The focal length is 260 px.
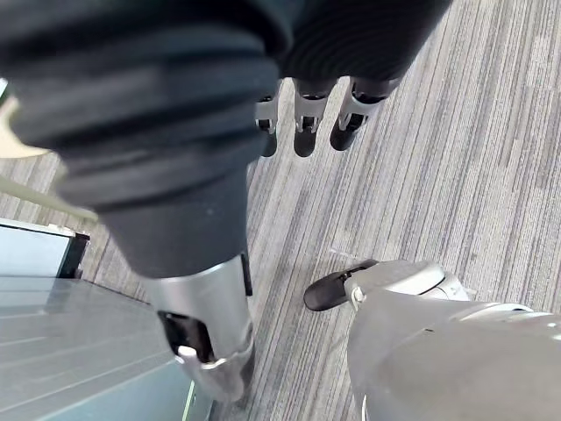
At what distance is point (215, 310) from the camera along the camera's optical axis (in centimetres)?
6.3

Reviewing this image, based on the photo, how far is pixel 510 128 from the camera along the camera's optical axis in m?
0.608

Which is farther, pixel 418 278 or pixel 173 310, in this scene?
pixel 418 278

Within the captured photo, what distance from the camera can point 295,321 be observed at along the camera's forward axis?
0.611m

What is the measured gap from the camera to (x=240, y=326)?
0.228ft

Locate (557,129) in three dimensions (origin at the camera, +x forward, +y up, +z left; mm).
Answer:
(587, 208, -647)

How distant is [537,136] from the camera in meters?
0.593

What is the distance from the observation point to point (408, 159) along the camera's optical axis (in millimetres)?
638

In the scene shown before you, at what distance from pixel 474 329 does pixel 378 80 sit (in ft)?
0.409

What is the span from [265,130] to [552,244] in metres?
0.730

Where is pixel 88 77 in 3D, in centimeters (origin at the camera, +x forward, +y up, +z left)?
(3.7, 2.0, 2.6)

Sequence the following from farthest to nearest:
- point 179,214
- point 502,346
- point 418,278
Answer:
point 418,278, point 502,346, point 179,214

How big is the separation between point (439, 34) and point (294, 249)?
0.681m

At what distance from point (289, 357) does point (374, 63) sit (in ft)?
2.069

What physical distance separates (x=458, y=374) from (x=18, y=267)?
84.6cm

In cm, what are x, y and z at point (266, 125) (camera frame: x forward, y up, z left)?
(13.9, 5.0, 0.4)

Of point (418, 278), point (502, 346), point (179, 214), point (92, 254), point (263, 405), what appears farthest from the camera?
point (92, 254)

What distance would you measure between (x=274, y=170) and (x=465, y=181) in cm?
45.0

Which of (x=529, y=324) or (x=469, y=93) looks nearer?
(x=529, y=324)

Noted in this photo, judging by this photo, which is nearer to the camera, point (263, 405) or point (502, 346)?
point (502, 346)

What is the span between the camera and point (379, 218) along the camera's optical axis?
0.622 metres

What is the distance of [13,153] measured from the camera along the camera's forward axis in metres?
0.323

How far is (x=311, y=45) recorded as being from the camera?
66mm
